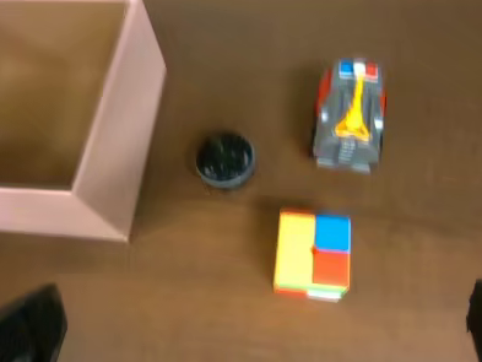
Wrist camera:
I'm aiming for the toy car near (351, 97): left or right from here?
Right
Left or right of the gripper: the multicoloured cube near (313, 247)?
Right
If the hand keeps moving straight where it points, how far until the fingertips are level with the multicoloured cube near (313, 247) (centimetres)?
Approximately 15.4 centimetres
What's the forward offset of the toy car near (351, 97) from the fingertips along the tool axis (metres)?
Approximately 0.219 metres
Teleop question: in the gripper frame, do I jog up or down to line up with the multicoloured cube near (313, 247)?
Down
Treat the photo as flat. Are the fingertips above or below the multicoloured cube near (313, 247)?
Below
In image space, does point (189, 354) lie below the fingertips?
Yes
